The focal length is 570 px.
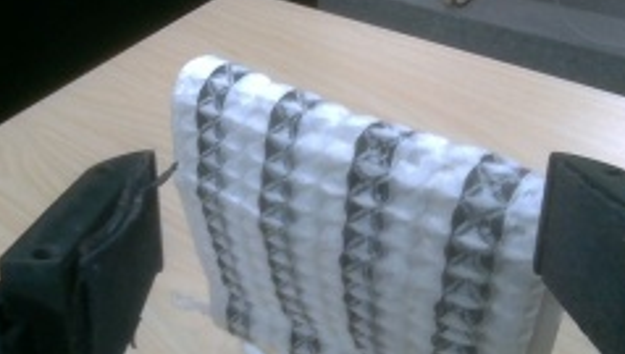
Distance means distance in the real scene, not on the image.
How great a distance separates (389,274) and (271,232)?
48mm

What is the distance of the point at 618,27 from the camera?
5.116 feet

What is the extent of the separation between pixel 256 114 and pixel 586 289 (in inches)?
4.80

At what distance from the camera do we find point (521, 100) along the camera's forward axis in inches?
18.70

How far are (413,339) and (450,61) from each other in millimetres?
389

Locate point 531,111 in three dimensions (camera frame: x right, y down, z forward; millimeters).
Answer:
(177, -54, 464)

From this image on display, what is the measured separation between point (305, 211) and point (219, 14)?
52.8 centimetres

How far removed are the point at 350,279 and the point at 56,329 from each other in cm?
13.0

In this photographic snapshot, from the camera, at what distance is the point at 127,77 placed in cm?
58.5

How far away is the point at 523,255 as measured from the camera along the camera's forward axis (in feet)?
0.459

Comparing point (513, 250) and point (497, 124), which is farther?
point (497, 124)

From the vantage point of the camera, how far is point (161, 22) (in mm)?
1461

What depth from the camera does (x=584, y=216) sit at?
0.292ft

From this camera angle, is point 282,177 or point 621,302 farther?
point 282,177

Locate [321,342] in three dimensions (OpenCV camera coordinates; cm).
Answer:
(0.4, 6.9, 24.3)

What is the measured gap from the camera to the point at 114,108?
54.6 cm

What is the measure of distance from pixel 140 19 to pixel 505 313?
1.412 m

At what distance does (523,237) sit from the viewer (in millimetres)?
140

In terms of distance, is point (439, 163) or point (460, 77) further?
point (460, 77)

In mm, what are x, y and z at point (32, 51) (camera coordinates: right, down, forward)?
(-610, -276, 1211)

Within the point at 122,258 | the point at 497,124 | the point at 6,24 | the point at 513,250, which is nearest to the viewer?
the point at 122,258

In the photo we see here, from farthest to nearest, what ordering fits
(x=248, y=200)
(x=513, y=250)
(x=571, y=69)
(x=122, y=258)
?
(x=571, y=69) > (x=248, y=200) > (x=513, y=250) > (x=122, y=258)

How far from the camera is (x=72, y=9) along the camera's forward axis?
4.084 ft
